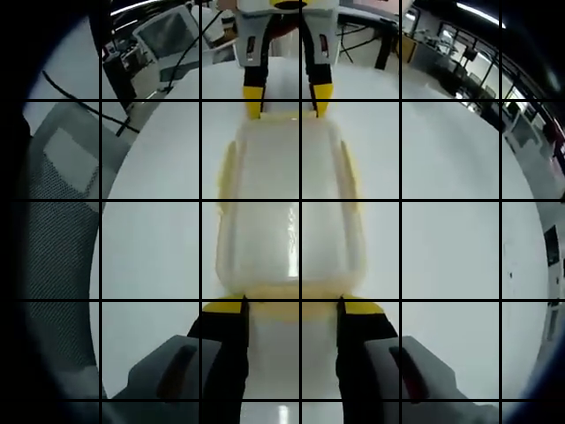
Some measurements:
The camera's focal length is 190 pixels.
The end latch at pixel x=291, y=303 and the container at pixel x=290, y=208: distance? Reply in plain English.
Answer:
Looks like 0.071 meters.
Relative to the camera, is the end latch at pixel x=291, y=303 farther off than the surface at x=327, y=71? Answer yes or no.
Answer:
no
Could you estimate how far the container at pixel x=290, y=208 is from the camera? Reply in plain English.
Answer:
Roughly 0.146 meters.
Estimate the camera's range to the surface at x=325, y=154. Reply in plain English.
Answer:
I'd estimate 0.174 meters.
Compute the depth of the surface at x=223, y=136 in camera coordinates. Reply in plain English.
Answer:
Around 0.189 meters.
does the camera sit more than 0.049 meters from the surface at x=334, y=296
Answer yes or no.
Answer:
yes
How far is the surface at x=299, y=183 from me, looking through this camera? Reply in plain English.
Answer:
It's roughly 0.158 meters from the lens.
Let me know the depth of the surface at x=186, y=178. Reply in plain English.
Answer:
Close to 0.165 meters.
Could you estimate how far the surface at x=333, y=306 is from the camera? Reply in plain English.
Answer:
Roughly 0.116 meters.
